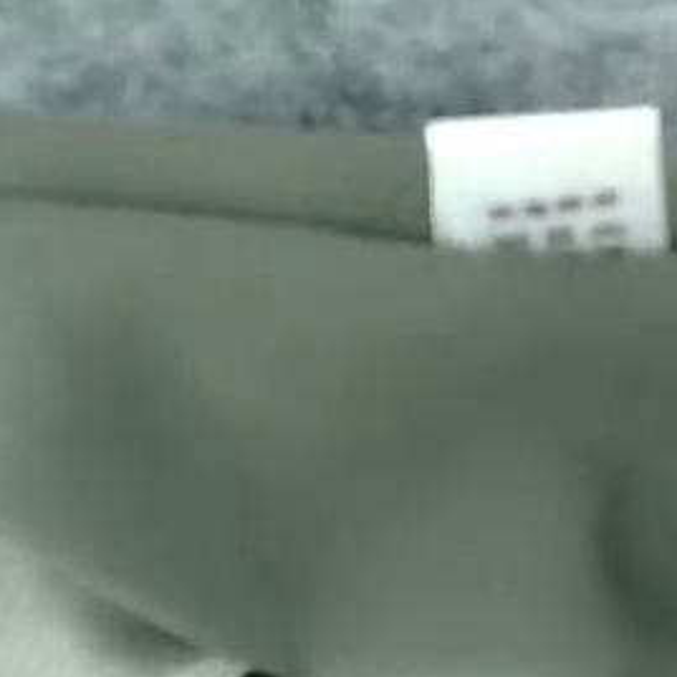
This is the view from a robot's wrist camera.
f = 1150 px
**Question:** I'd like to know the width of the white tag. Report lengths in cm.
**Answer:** 1.1

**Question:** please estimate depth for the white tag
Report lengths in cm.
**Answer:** 8.9

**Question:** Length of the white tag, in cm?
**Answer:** 1.8

